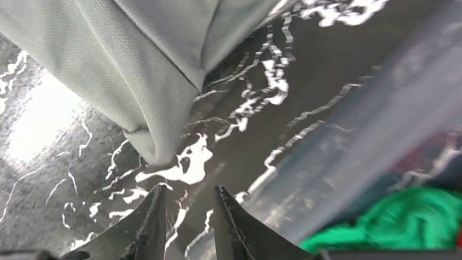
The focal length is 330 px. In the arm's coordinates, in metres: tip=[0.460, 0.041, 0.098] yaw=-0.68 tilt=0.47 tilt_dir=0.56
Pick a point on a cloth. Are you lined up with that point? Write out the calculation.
Cloth: at (415, 217)
Going straight down, the gripper lands at: (170, 126)
Offset right in the image ~ 0.190 m
Offset up in the image ~ -0.081 m
Image right, in the arm's axes = (cos(yaw), sin(yaw)) = (cos(-0.68), sin(-0.68)) = (0.778, -0.629)
Image up, in the arm's axes = (-sin(yaw), cos(yaw)) = (0.629, 0.778)
Move = offset right * image right + offset up * image up = 0.190 * (0.778, -0.629) + (-0.081) * (0.629, 0.778) = (0.097, -0.183) m
Target = tip + move = (0.460, 0.041) + (0.097, -0.183) = (0.557, -0.142) m
Distance to move = sqrt(0.097**2 + (-0.183)**2) = 0.207 m
Lined up (within 0.02 m)? 0.207 >= 0.02, so no
